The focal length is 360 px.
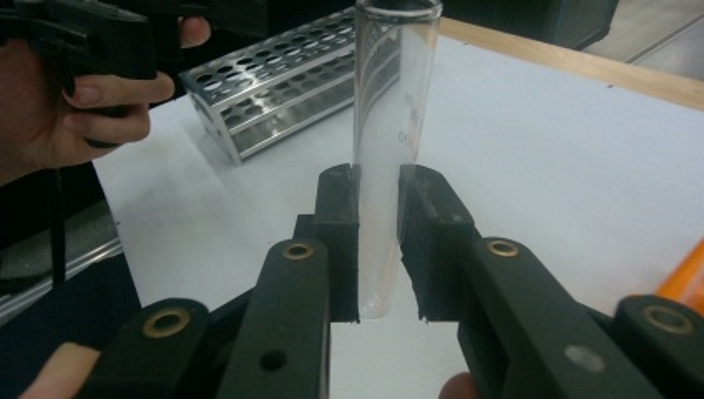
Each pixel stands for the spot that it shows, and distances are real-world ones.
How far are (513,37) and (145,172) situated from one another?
550 mm

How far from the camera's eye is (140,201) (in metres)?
0.36

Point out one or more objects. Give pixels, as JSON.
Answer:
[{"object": "clear glass tube", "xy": [387, 125]}]

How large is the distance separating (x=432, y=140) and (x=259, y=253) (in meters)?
0.20

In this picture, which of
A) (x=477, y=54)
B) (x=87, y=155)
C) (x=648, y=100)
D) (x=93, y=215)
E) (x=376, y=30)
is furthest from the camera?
(x=93, y=215)

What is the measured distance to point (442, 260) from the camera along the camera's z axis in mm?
79

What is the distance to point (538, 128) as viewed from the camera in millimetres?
356

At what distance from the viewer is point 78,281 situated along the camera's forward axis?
0.35 meters

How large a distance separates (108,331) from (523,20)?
1.64 meters

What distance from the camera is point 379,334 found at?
9.11 inches

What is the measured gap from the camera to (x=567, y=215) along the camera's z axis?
27.7 cm

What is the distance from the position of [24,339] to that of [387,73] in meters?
0.40

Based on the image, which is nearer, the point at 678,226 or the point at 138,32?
the point at 138,32

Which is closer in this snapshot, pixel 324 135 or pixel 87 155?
pixel 87 155

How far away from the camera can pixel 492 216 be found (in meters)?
0.29

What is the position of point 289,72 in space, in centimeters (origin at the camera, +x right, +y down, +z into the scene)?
(-6.2, -12.7, 36.1)

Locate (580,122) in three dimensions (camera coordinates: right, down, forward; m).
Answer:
(0.227, -0.076, 0.355)

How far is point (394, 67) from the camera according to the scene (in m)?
0.07
